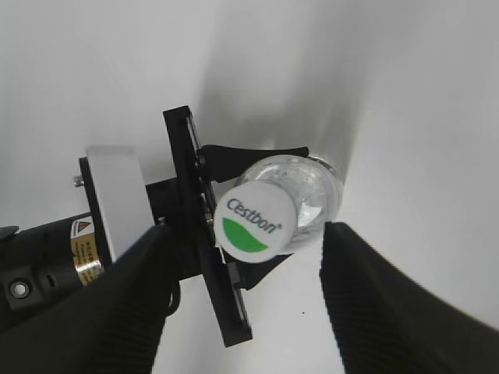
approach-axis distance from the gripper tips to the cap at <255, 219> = 33 mm
